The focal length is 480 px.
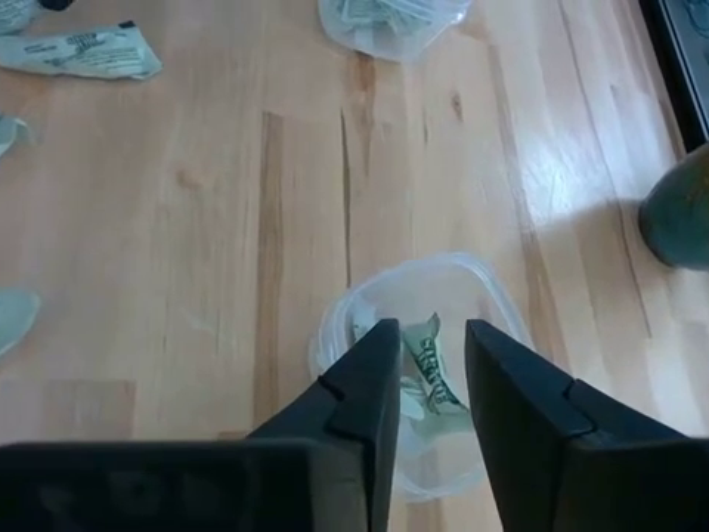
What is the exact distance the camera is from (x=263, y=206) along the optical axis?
230 millimetres

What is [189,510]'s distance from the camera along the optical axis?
0.04 meters

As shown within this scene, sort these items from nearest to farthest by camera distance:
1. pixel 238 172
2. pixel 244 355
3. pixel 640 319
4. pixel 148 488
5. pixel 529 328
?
pixel 148 488
pixel 244 355
pixel 238 172
pixel 529 328
pixel 640 319

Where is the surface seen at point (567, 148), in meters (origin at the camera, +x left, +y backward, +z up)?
(-0.161, -0.349, 0.088)

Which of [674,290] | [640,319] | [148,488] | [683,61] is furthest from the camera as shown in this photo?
[683,61]

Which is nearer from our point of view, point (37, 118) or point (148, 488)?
point (148, 488)

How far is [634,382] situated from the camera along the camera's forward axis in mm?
291

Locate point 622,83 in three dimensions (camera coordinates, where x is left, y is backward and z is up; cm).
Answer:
(-24.7, -42.1, 16.8)

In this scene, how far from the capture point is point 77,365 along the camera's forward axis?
0.587 feet

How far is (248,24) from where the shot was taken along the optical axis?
0.865ft

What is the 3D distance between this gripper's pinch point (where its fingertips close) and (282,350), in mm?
115

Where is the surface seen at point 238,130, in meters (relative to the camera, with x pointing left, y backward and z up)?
(0.055, -0.239, 0.065)

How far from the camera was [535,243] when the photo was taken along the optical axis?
0.980 feet

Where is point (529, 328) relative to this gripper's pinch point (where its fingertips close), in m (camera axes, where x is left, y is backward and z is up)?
(-0.081, -0.163, -0.018)

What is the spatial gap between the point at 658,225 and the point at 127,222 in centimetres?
34.0

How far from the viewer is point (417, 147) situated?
285 millimetres

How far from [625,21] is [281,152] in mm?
434

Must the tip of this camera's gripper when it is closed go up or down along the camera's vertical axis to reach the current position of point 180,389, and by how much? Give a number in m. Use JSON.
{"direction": "down", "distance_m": 0.029}

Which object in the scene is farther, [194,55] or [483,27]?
[483,27]

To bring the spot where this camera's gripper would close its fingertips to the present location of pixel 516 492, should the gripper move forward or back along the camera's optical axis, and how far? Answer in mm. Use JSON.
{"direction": "back", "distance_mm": 33}

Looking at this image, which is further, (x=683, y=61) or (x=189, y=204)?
(x=683, y=61)

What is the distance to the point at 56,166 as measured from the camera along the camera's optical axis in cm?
19.9

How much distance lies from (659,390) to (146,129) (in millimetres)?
333

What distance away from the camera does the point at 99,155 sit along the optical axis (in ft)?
0.68

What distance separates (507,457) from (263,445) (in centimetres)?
5.5

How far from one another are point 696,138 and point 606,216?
0.584 ft

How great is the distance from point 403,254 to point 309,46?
0.13 metres
